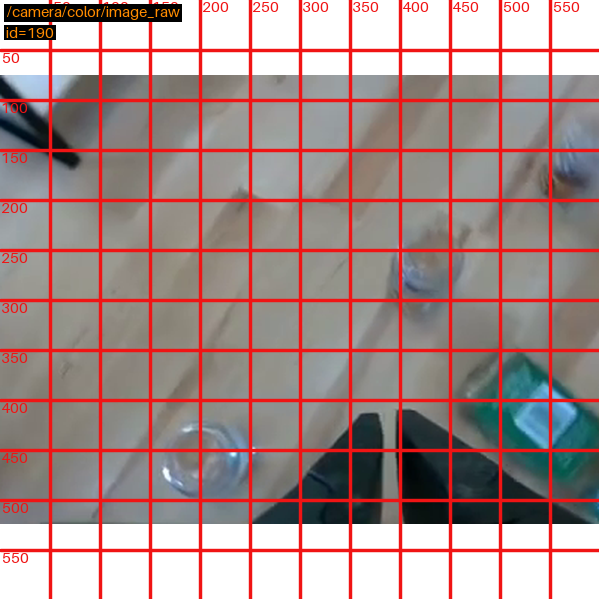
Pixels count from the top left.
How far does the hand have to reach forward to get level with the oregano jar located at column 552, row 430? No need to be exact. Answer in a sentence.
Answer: In the pointing direction, the distance still to close between the jaws and the oregano jar located at column 552, row 430 is 136 millimeters.
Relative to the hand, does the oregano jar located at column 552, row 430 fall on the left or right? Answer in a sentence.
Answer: With respect to the fingers, the oregano jar located at column 552, row 430 is located on the right.
